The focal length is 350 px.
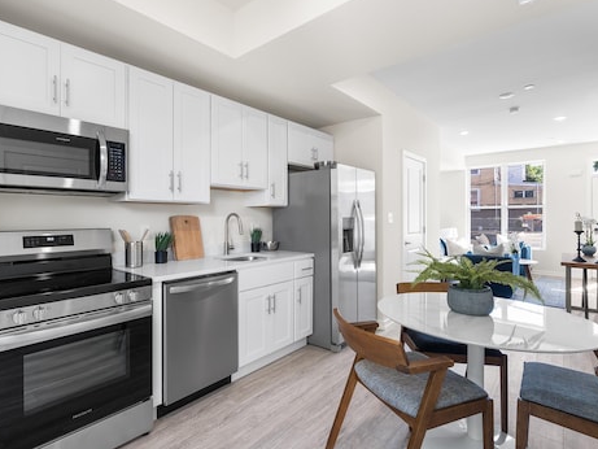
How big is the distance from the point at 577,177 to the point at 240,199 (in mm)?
7733

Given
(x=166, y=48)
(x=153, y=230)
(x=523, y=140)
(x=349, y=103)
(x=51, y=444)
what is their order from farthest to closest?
(x=523, y=140) → (x=349, y=103) → (x=153, y=230) → (x=166, y=48) → (x=51, y=444)

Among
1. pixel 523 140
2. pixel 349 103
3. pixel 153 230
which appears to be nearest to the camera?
pixel 153 230

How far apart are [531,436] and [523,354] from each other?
1.43 meters

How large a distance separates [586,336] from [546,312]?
0.40 metres

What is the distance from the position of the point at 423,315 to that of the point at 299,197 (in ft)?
6.53

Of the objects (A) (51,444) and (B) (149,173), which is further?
(B) (149,173)

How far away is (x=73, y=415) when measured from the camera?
1721 mm

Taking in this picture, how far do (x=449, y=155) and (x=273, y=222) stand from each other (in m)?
5.87

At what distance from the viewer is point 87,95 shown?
207 centimetres

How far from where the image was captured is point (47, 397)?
1642 millimetres

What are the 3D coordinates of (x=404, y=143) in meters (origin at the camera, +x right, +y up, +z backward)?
(1.34, 1.06, -4.67)

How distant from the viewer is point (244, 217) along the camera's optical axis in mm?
3612

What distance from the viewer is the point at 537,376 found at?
1781mm

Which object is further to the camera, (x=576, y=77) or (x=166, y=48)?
(x=576, y=77)

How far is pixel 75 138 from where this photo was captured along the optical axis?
78.6 inches

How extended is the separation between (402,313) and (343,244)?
161 centimetres

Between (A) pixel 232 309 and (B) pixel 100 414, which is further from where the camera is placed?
(A) pixel 232 309

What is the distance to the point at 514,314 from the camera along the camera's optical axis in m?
1.95

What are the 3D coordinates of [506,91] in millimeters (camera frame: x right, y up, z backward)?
(2522, 1637, -4509)

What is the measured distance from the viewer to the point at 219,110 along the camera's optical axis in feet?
9.58

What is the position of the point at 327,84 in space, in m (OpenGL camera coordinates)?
(0.24, 1.24, -3.13)

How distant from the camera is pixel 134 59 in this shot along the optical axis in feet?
8.10
